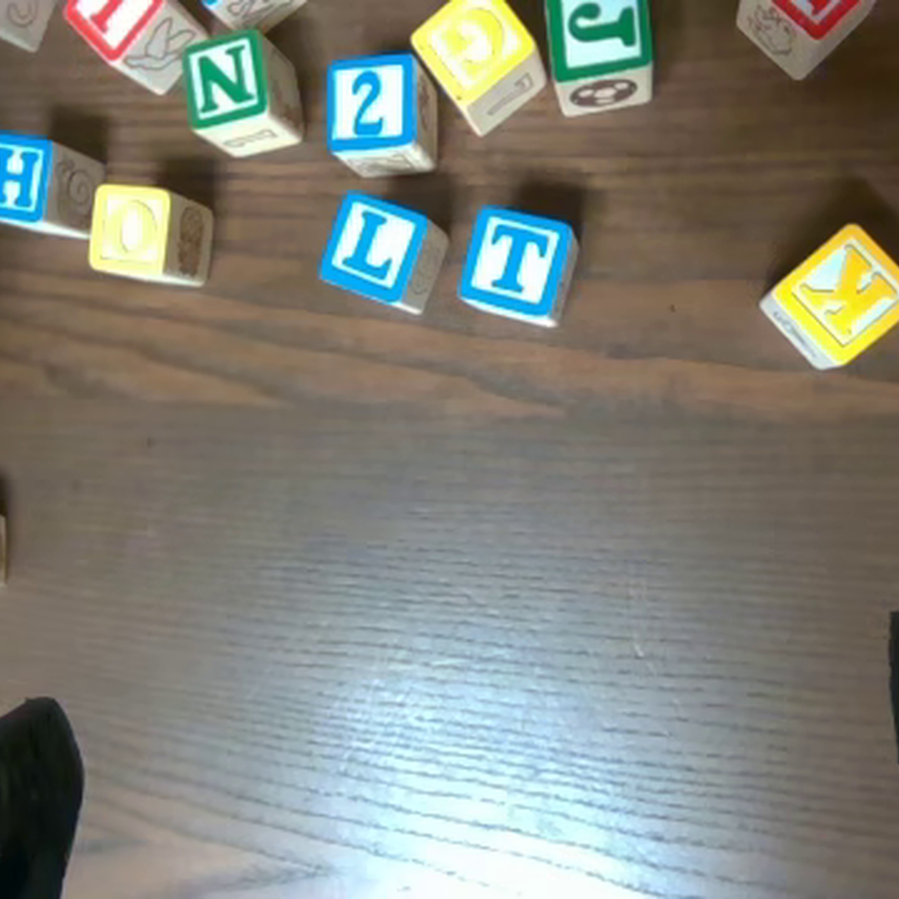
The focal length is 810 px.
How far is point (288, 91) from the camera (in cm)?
28.2
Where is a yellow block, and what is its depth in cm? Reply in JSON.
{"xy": [847, 295], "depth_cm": 22.9}
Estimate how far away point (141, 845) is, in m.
0.325
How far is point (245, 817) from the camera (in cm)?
31.4
